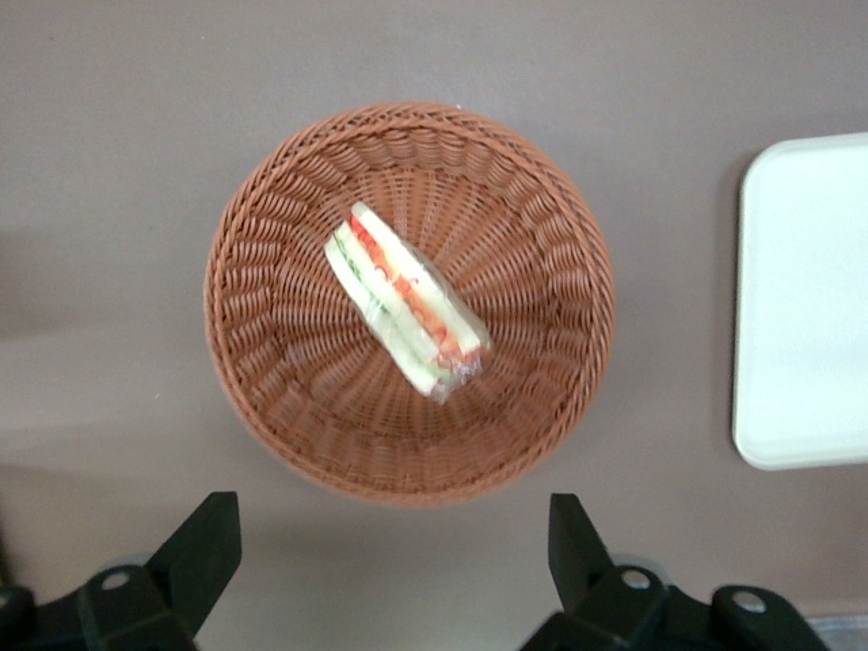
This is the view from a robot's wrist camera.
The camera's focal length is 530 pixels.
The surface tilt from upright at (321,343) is 83 deg.
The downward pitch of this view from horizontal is 78 deg.
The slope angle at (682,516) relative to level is 0 deg.
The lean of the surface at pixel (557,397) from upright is 29 deg.
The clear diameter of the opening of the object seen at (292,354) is 27.3 cm.
